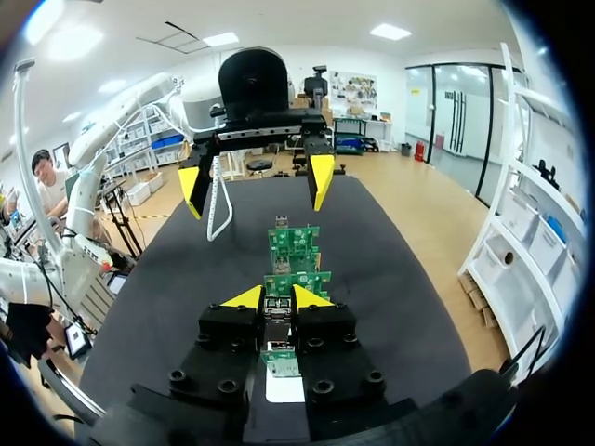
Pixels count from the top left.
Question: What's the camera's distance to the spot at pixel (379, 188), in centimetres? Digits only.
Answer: 235.6

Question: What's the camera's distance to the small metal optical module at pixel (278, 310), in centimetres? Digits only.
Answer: 10.2

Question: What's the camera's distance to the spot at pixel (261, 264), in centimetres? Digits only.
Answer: 39.5

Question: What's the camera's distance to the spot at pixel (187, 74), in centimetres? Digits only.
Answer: 307.9

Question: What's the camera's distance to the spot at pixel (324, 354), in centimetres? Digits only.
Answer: 6.0

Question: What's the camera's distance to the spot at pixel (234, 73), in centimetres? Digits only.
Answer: 14.5

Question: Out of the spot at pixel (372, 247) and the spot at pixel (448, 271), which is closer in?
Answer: spot at pixel (372, 247)

